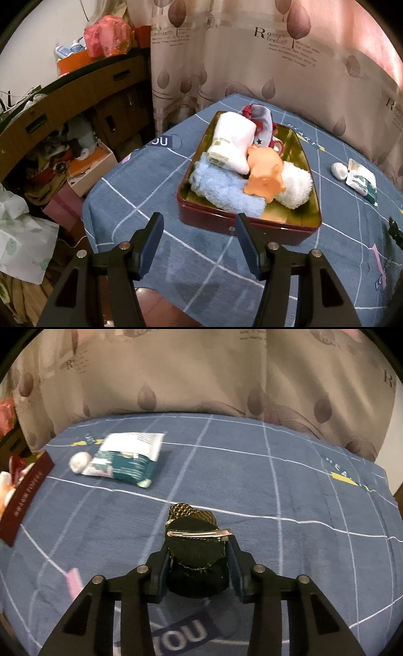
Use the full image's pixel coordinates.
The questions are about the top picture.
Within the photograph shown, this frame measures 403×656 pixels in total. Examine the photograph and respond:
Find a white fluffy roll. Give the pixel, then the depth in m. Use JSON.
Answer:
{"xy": [295, 187], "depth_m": 0.184}

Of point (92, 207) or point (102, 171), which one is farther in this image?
point (102, 171)

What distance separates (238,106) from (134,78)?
20.10 inches

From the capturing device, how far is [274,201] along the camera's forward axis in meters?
0.207

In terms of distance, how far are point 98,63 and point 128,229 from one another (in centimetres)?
64.0

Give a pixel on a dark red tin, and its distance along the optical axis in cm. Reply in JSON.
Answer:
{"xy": [227, 222], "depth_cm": 15.4}

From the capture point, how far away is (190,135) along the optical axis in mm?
312

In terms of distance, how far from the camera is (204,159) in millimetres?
203

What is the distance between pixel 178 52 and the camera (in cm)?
45.8

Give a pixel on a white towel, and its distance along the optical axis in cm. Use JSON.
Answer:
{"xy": [234, 142], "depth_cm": 19.5}

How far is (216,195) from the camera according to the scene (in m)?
0.184

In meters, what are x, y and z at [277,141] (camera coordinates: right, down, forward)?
(0.134, -0.055, 0.235)

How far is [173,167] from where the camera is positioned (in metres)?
0.252

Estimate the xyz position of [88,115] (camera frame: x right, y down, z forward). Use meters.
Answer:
(-0.579, -0.307, 0.622)

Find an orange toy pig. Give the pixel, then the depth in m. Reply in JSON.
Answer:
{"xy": [264, 176], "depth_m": 0.164}

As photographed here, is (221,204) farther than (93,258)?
Yes

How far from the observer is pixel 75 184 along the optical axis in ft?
1.812

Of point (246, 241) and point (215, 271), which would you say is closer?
point (246, 241)

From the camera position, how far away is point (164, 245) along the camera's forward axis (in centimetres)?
16.3

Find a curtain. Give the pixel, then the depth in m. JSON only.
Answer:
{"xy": [252, 63], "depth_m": 0.416}

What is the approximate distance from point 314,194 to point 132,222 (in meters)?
0.242

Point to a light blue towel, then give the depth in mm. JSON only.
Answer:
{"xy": [221, 188], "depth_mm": 185}

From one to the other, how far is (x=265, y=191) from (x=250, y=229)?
9.9cm
